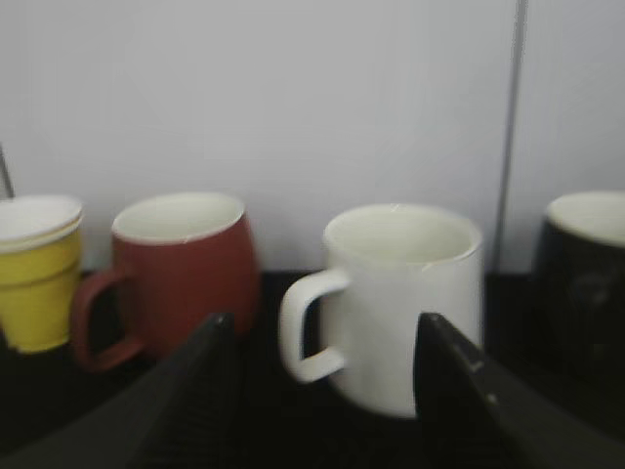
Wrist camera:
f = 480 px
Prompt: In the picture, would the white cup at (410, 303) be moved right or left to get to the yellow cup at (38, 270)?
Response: left

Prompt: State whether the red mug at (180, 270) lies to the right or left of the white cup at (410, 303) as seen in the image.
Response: left

